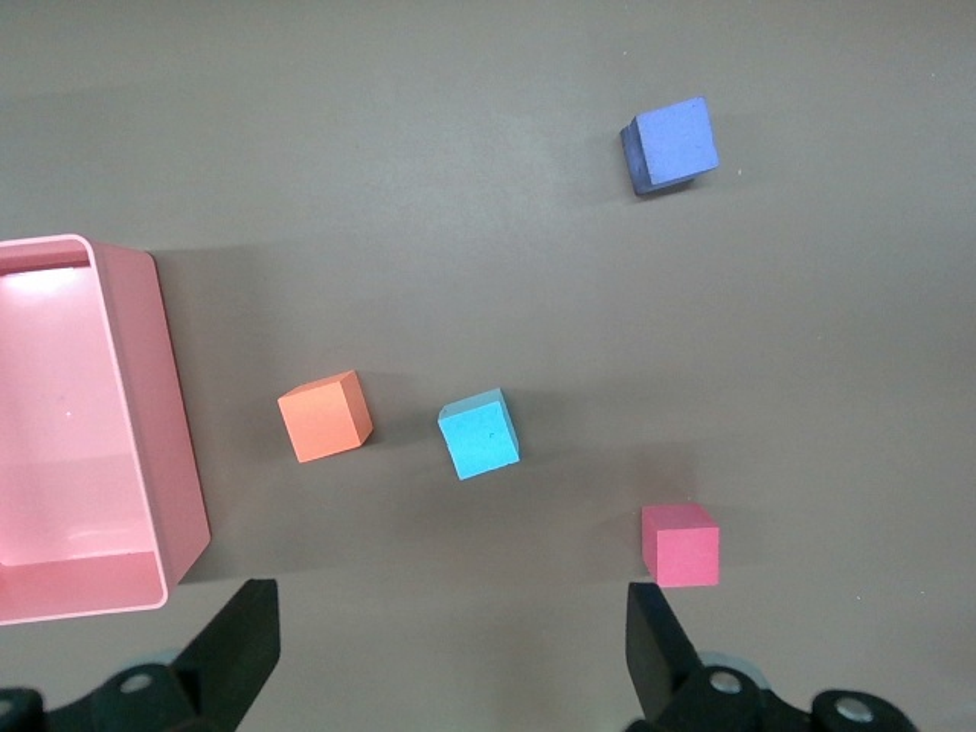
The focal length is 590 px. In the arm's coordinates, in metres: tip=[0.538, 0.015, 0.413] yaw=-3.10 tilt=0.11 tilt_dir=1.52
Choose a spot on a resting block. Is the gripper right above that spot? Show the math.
Resting block: at (476, 423)
Where the gripper would land: (486, 354)
Offset right in the image ~ -0.008 m
Offset up in the image ~ -0.050 m
Image right, in the arm's axes = (cos(yaw), sin(yaw)) = (cos(-3.10), sin(-3.10)) = (-0.999, -0.042)
Image up, in the arm's axes = (-sin(yaw), cos(yaw)) = (0.042, -0.999)
Move = offset right * image right + offset up * image up = -0.008 * (-0.999, -0.042) + (-0.050) * (0.042, -0.999) = (0.006, 0.050) m
Goal = tip + move = (0.538, 0.015) + (0.006, 0.050) = (0.544, 0.065) m
Distance to move = sqrt(0.006**2 + 0.050**2) = 0.050 m
Lined up (within 0.02 m)? 0.050 >= 0.02, so no
